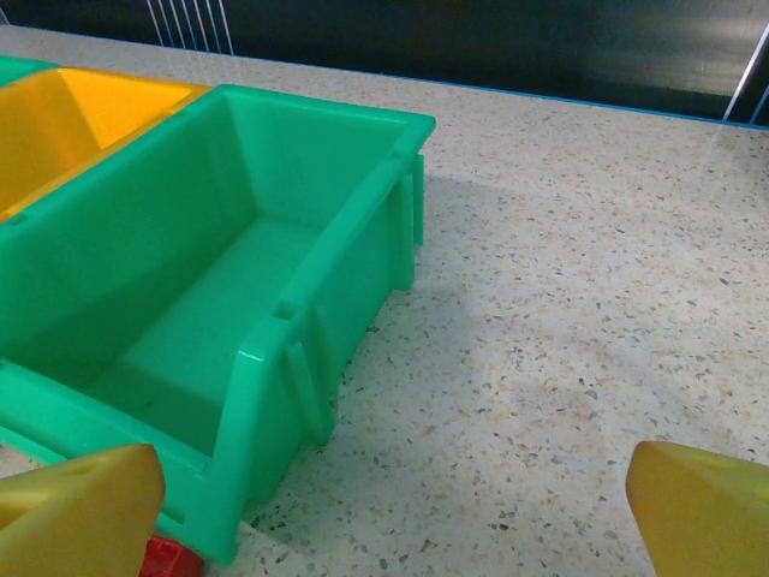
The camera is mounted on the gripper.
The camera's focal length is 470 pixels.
State whether the yellow bin at 65,117 appears left or right of the gripper. -> Left.
Estimate the distance from the camera to the yellow bin at 65,117. I need it in mm. -> Approximately 282 mm.
